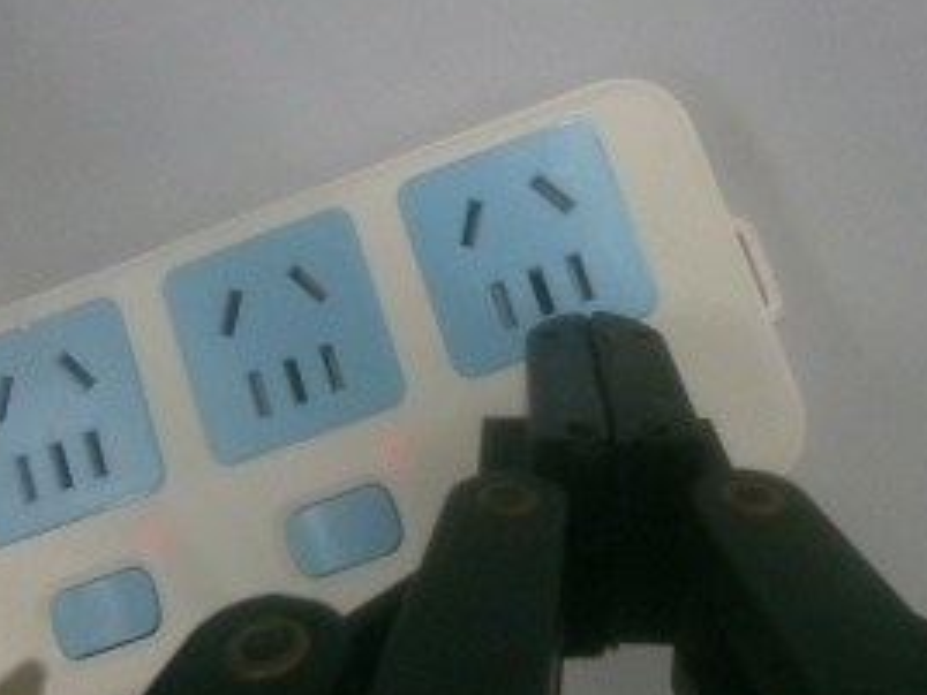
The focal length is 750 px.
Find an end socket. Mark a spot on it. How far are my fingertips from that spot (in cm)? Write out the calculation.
Where the fingertips would meet: at (580, 368), depth: about 11.2 cm
End socket: at (524, 264), depth: about 12.0 cm
Ahead = object depth - fingertip depth = 12.0 - 11.2 = 0.8 cm
Right of the fingertips: about -0.8 cm
Down from the fingertips: about -1.6 cm
Total distance = sqrt(ahead^2 + right^2 + down^2) = sqrt(0.8^2 + (-0.8)^2 + (-1.6)^2) = 2.0 cm
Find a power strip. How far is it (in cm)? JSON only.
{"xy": [309, 413], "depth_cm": 12.0}
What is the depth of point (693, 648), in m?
0.075
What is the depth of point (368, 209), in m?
0.122
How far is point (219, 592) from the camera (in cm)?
11.9
